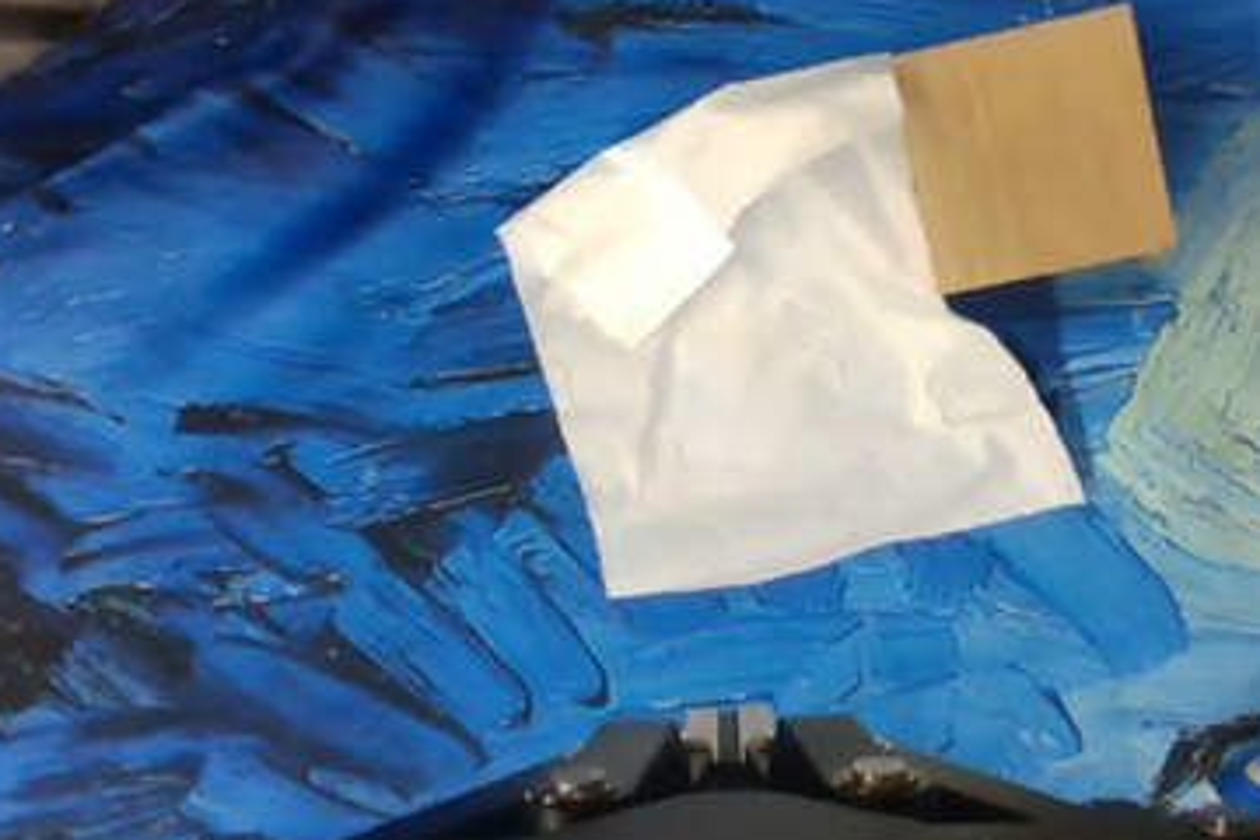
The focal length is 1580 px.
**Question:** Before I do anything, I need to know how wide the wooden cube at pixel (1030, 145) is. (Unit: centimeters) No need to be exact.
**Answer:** 6 cm

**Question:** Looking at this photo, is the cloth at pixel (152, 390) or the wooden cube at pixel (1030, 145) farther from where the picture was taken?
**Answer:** the cloth

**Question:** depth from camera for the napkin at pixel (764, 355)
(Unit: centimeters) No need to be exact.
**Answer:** 44 cm

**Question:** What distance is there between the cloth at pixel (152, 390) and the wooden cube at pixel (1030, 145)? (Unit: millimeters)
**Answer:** 264 mm

